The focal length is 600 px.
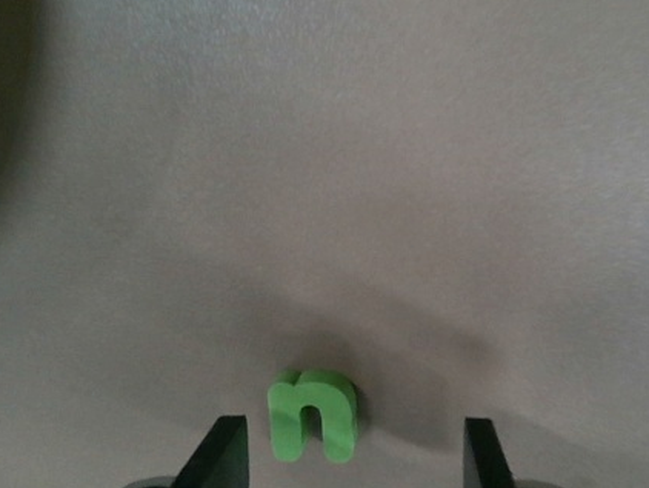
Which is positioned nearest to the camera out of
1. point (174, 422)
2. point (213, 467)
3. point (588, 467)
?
point (213, 467)

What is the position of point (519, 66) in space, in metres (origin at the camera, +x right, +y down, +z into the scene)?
(0.048, -0.043, 0.142)

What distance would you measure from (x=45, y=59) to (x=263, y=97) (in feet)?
0.193

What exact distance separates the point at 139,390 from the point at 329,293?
6.4 cm

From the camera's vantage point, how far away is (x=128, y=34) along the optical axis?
158mm

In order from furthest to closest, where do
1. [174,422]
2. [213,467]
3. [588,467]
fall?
[174,422] → [588,467] → [213,467]

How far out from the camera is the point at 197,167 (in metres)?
0.162

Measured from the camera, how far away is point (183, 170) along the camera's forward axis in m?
0.163

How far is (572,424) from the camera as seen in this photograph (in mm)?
157

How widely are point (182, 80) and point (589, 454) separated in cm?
14.9

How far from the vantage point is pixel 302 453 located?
17.4cm

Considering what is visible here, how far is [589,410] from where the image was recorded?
0.509 ft

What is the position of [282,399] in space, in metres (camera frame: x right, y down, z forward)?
(-0.011, 0.042, 0.162)

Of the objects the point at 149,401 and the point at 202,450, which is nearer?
the point at 202,450

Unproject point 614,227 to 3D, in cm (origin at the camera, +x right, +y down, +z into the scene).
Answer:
(7.4, -0.4, 14.5)

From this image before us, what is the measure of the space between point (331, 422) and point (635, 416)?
0.083 m

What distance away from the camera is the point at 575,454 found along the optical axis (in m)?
0.158

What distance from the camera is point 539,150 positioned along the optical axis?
0.475 feet

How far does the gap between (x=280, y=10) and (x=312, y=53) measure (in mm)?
13

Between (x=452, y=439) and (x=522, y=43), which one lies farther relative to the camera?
(x=452, y=439)

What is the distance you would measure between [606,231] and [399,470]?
0.088m

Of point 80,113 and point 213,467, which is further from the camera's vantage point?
point 80,113

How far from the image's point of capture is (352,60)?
0.489ft
